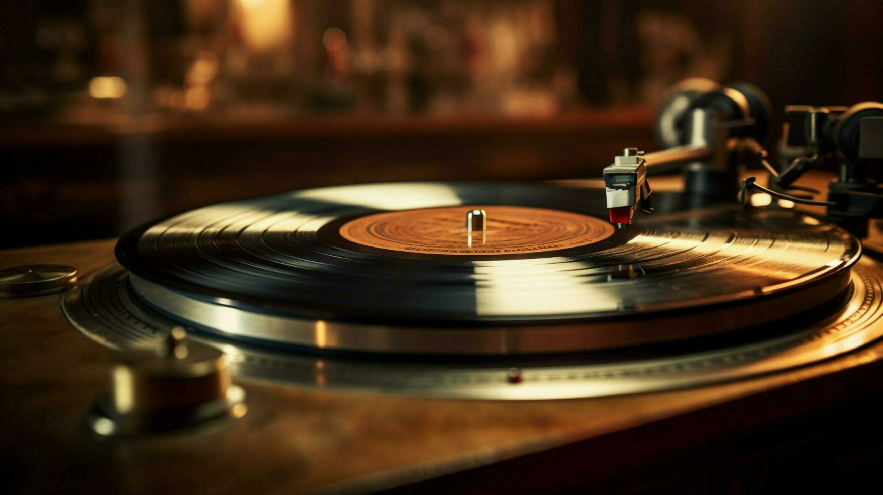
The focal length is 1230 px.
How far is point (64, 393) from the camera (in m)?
0.384
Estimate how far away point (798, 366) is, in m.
0.400
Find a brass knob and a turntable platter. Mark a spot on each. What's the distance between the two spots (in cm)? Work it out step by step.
Brass knob: pixel (168, 389), depth ≈ 35.0 cm
Turntable platter: pixel (471, 279), depth ≈ 45.0 cm
Offset in the image plane ≈ 9.3 cm
Depth offset = 45.0 − 35.0 = 10.0 cm
Straight-line distance = √(offset in the image plane² + depth offset²) = √(9.3² + 10.0²) = 13.7 cm
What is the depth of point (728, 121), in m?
0.673
